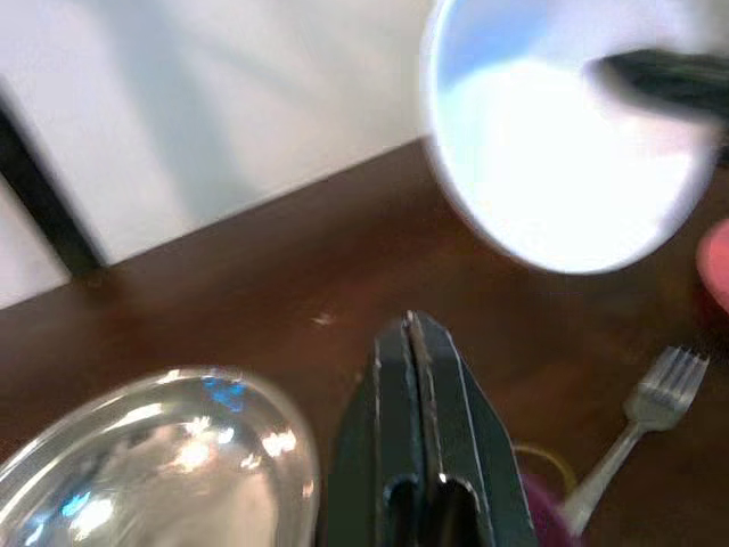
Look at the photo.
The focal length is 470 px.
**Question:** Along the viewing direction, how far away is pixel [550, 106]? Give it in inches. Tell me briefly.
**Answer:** Roughly 9.4 inches.

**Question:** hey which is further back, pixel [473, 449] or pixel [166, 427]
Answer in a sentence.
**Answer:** That would be pixel [166, 427].

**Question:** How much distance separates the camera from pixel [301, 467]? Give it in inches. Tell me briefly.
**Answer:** 8.6 inches from the camera.

